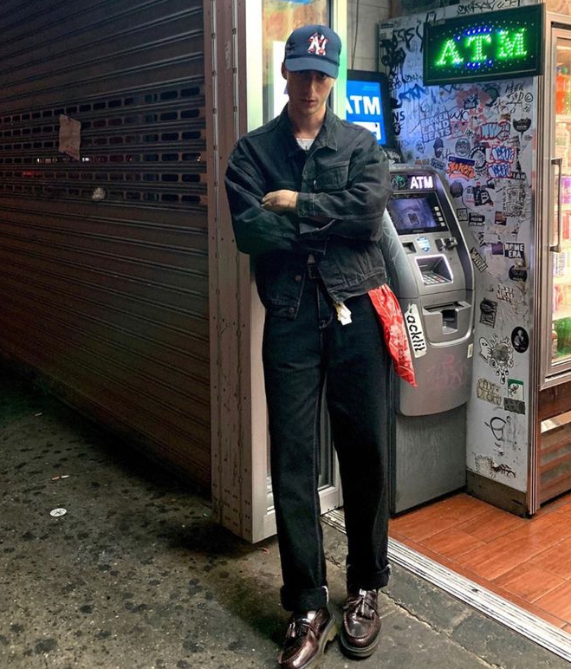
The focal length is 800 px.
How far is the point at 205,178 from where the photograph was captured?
3663 millimetres

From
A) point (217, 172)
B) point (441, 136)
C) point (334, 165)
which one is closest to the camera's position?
point (334, 165)

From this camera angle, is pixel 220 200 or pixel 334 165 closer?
pixel 334 165

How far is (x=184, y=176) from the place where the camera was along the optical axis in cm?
384

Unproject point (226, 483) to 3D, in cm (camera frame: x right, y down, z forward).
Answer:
(-27, 69, 369)

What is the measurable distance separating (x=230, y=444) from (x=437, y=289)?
1272 millimetres

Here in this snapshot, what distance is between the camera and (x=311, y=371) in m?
2.81

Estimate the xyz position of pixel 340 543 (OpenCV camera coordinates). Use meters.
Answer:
(0.25, 0.95, 3.62)

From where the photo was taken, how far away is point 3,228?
20.8 feet

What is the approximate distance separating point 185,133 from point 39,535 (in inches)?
79.2

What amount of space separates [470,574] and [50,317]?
3.43 meters

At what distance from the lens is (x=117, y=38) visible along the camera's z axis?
14.1 feet

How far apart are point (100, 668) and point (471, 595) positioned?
146 centimetres

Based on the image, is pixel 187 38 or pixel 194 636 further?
pixel 187 38

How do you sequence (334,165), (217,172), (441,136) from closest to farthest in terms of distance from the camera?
(334,165) < (217,172) < (441,136)

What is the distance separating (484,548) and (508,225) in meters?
1.58

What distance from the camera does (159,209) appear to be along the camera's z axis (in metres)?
4.10

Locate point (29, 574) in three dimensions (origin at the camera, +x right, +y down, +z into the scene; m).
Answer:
(-1.08, 1.01, 3.38)

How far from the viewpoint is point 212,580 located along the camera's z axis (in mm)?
3324

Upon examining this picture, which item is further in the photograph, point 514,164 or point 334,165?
point 514,164

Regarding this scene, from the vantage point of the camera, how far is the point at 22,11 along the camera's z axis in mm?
5500

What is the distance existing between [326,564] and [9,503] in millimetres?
1803

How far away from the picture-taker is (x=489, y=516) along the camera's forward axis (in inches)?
163
